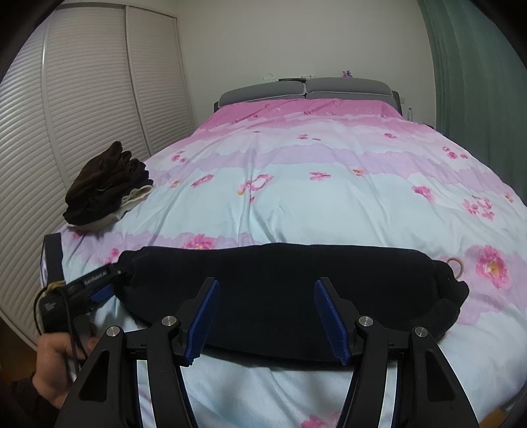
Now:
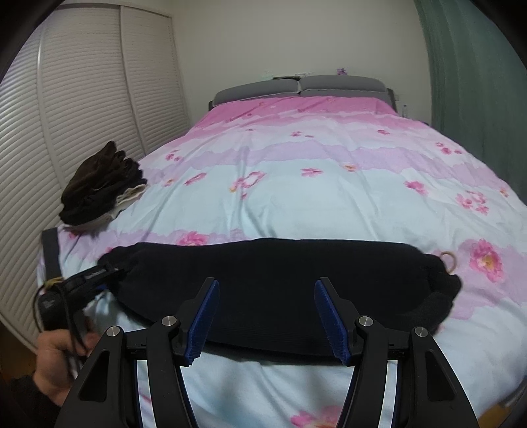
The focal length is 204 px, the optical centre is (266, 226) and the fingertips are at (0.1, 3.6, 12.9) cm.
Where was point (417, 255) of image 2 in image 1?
[425, 261]
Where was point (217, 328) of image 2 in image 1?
[219, 332]
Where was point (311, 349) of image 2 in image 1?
[317, 355]
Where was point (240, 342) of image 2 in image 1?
[243, 347]
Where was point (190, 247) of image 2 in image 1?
[197, 251]
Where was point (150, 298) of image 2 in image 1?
[158, 303]
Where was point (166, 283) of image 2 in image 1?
[174, 287]
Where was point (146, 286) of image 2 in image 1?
[153, 291]
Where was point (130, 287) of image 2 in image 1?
[134, 292]
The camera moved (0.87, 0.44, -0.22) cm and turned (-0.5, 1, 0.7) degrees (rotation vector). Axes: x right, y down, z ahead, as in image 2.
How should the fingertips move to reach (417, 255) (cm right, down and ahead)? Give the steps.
In image 1: (425, 261)
Lens distortion: too large to triangulate
Depth by eye: about 20.6 cm
Right of the camera: about 19.4 cm
Down from the camera: about 3.7 cm
Offset = (right, down, depth) - fingertips = (19.4, 3.7, 20.6) - (0.1, 3.6, 12.9) = (19.3, 0.1, 7.7) cm
Between the fingers? no
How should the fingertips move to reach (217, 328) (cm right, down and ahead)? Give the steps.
In image 1: (219, 332)
Lens distortion: too large to triangulate
Depth by eye: about 18.2 cm
Right of the camera: about -4.9 cm
Down from the camera: about 10.3 cm
Offset = (right, down, depth) - fingertips = (-4.9, 10.3, 18.2) - (0.1, 3.6, 12.9) = (-5.0, 6.7, 5.3) cm
Between the fingers? no
